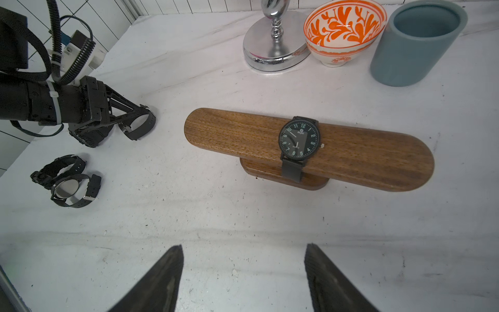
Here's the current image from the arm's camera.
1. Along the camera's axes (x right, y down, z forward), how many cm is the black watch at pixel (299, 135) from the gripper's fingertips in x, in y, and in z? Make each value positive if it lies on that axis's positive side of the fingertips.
(6.4, -7.2, 10.4)
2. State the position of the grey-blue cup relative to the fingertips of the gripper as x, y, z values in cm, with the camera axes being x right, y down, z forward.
(27.5, -23.3, 16.7)
